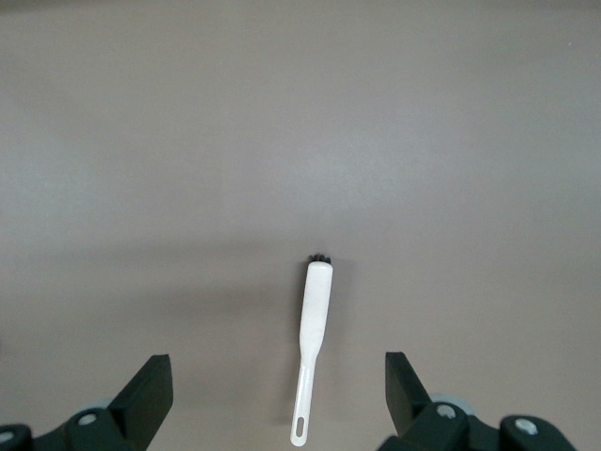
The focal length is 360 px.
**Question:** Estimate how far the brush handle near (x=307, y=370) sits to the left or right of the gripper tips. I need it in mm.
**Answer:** right: 21 mm

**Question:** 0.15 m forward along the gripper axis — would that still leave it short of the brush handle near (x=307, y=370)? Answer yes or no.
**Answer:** yes

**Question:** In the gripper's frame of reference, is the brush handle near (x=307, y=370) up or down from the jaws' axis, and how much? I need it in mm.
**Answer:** down: 207 mm

